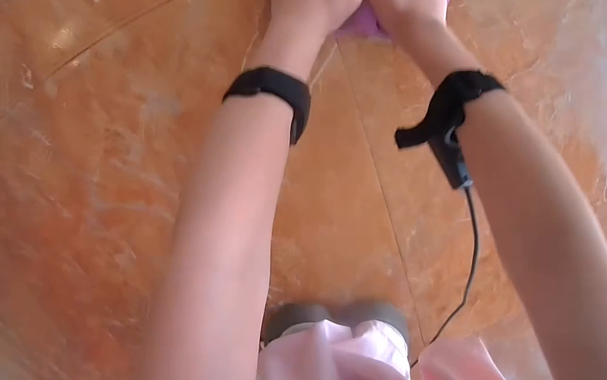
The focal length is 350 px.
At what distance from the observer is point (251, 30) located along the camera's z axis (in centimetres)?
31.5

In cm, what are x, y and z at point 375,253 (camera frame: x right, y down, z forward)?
(8.7, 7.8, 42.3)

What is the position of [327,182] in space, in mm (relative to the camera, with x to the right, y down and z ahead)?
(25, -8, 380)

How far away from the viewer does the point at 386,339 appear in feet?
1.331

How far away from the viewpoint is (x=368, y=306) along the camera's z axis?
18.08 inches

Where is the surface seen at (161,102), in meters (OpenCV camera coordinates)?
(-0.149, -0.089, 0.338)

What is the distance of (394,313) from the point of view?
46.3cm

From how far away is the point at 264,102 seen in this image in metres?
0.204

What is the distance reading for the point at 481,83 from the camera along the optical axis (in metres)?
0.209

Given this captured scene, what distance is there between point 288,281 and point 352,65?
26.7cm

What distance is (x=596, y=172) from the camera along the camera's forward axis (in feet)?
1.344

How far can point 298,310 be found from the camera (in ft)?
1.490

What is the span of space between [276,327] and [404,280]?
0.619 ft

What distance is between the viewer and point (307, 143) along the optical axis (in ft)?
1.188
